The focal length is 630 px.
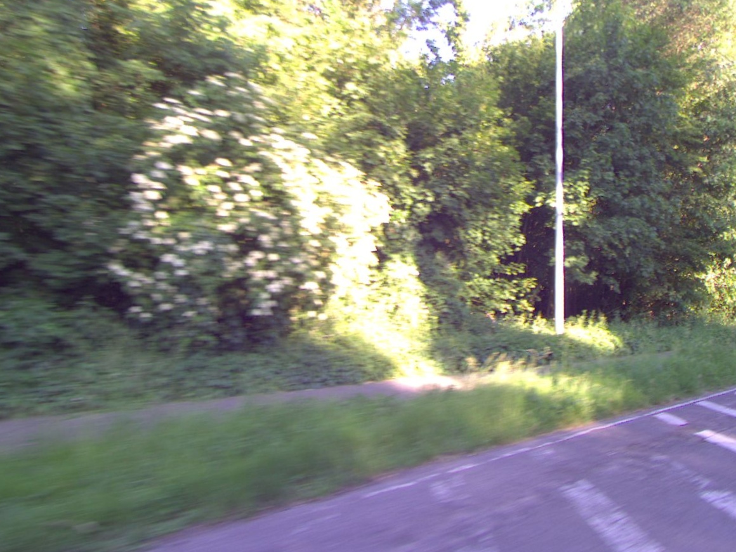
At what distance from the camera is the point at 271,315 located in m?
9.95

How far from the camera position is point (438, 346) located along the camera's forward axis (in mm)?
12329

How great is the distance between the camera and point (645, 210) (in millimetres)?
19212

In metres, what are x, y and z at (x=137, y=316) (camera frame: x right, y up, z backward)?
(-3.17, -0.54, -8.72)

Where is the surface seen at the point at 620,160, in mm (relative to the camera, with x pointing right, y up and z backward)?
(8005, 3518, -19910)

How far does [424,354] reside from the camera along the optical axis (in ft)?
37.2

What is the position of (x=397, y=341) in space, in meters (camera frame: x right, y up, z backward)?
(0.55, -1.16, -11.61)

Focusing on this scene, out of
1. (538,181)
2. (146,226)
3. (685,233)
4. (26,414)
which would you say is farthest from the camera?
(685,233)

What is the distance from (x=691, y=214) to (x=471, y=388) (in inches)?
728

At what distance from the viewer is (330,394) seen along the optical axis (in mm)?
8954

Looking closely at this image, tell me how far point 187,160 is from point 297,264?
2091mm

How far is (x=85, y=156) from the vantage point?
816 centimetres

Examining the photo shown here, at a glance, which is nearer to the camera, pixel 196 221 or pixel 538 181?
pixel 196 221

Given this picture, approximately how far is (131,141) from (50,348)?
2.98 metres

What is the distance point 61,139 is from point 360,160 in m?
5.91

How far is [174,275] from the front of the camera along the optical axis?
8251 mm

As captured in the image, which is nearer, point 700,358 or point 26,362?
point 26,362

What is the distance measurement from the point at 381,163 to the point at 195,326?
5.37 m

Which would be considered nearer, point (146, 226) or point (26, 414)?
point (26, 414)

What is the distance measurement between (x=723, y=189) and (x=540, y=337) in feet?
40.7

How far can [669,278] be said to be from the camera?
21.5 meters

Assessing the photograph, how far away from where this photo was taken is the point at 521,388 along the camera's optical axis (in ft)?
24.2

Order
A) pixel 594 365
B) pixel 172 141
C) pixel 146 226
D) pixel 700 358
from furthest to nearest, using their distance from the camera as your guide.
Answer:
1. pixel 700 358
2. pixel 594 365
3. pixel 146 226
4. pixel 172 141
